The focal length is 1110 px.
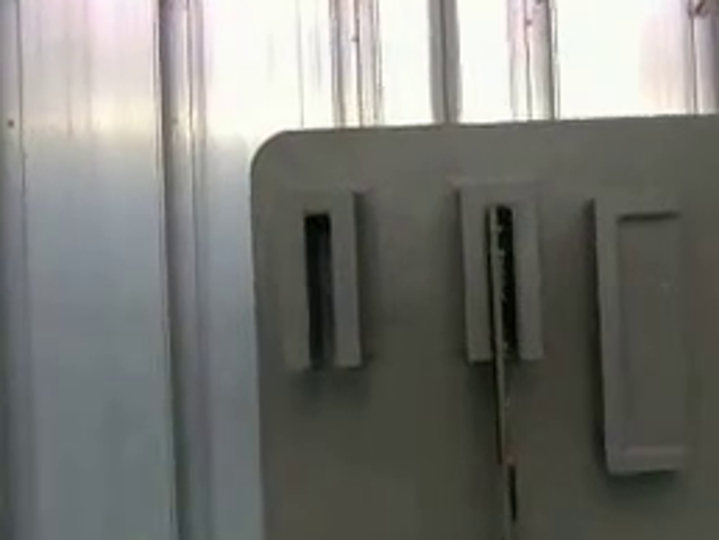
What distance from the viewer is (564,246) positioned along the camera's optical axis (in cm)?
23.7

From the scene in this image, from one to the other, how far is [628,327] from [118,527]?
121mm

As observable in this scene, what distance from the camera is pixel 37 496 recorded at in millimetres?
254

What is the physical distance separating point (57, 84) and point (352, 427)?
0.101m

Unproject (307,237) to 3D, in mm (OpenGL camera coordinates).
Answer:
(-10, 7, -222)

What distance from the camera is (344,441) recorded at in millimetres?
243

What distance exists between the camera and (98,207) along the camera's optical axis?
0.252 m

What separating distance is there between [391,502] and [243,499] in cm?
3.3

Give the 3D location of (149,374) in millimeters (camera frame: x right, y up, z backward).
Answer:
(-46, -23, -252)

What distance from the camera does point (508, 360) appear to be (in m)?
0.239

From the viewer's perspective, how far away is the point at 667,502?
23.8cm

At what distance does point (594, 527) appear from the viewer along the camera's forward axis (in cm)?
23.9

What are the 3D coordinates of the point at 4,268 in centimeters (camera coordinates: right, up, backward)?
(-7.9, 0.1, -25.6)

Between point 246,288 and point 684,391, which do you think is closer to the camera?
point 684,391

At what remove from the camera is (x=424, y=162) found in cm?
24.0

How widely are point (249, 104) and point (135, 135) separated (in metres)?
0.027

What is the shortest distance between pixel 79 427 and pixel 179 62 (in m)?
0.085

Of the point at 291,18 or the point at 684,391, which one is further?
the point at 291,18

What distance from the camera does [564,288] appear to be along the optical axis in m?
0.237

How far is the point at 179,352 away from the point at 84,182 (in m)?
0.044
